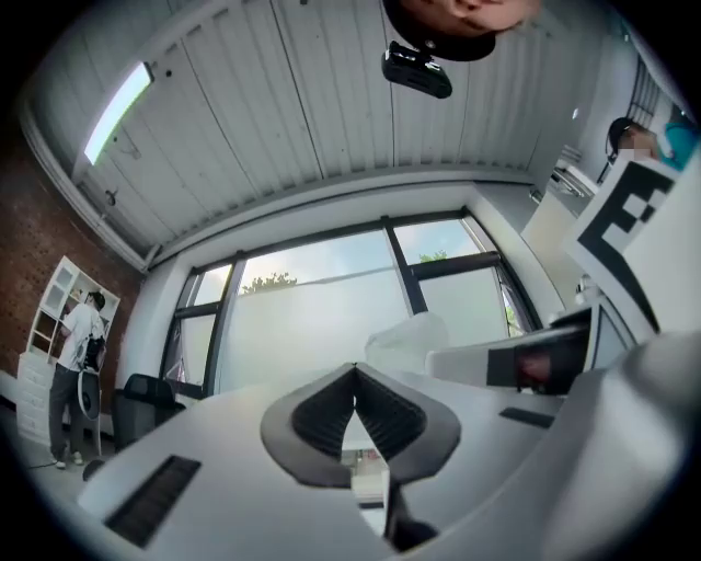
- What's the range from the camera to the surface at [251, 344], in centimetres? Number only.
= 119.6
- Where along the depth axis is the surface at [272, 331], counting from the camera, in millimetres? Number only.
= 1233
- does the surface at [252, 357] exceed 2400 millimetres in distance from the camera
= no
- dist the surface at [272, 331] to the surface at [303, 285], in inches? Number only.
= 18.6
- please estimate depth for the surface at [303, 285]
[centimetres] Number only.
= 141.6
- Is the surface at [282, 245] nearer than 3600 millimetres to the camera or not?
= yes
